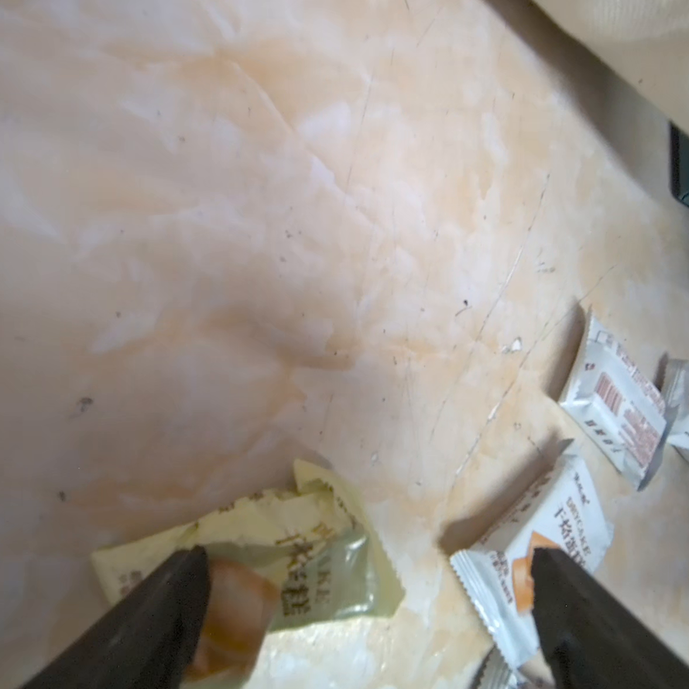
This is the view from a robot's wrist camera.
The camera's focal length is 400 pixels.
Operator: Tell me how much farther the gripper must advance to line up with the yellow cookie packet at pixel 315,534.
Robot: 12 mm.
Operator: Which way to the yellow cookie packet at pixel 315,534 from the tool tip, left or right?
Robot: Left.
